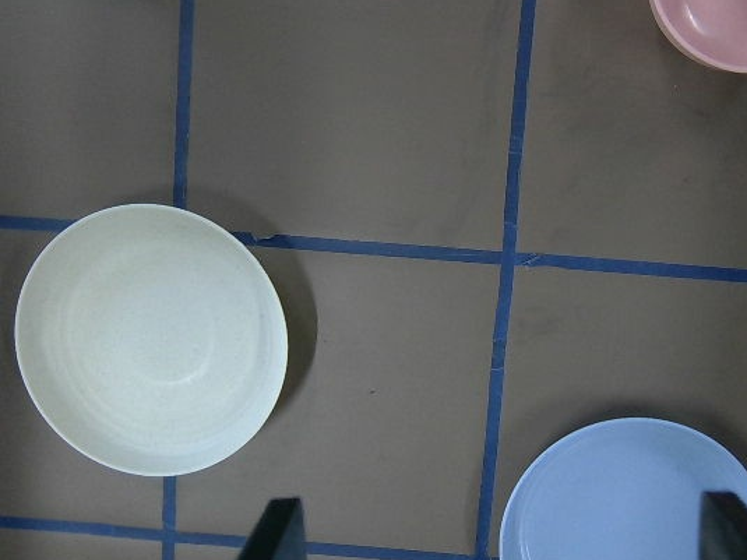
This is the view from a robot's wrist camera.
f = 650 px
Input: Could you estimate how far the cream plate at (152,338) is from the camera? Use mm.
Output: 491
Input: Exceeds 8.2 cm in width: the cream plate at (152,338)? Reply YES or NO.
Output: YES
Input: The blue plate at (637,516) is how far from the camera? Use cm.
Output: 49.9
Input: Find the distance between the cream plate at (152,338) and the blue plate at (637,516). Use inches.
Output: 15.5
